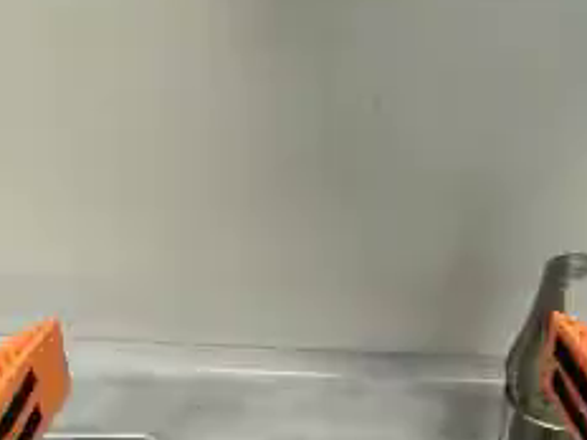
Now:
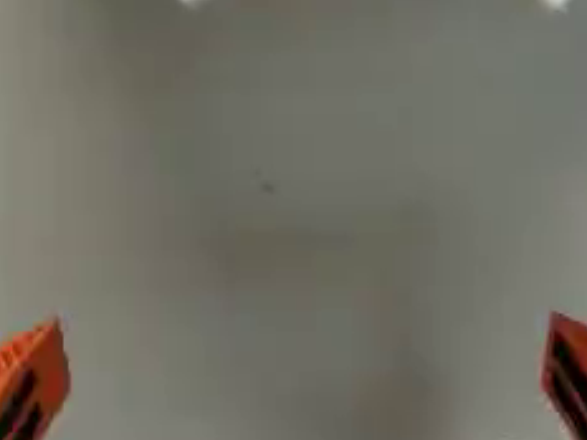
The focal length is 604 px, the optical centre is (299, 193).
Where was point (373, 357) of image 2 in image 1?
[446, 240]
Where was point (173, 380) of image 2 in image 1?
[294, 255]
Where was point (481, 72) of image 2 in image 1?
[539, 19]
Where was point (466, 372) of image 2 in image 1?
[517, 254]
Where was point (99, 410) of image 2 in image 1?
[236, 278]
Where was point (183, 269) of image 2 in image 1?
[309, 167]
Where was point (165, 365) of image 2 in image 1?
[289, 242]
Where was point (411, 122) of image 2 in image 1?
[485, 57]
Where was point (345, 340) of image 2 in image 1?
[425, 225]
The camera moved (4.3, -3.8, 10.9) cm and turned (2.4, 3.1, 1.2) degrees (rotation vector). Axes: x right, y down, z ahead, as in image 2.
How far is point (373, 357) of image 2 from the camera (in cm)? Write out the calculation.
In image 1: (446, 240)
Lens distortion: small
Without the rotation = (446, 240) rotated by (-2.4, -3.1, -1.2) degrees = (414, 262)
Parallax in y = 262 - 357 = -95 px
Pixels from centre = 262 - 193 = 69 px
Depth = (focal length * move down - pixels from centre * move ahead) / parallax = (604 * (-3.8) - 69 * 10.9) / (-95) = (-2295.2 - 752.1) / (-95) = -3047.3 / (-95) = 32.1 cm
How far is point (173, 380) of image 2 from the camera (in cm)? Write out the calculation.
In image 1: (294, 255)
Lens distortion: small
Without the rotation = (294, 255) rotated by (-2.4, -3.1, -1.2) degrees = (263, 281)
Parallax in y = 281 - 380 = -99 px
Pixels from centre = 281 - 193 = 88 px
Depth = (focal length * move down - pixels from centre * move ahead) / parallax = (604 * (-3.8) - 88 * 10.9) / (-99) = (-2295.2 - 959.2) / (-99) = -3254.4 / (-99) = 32.9 cm
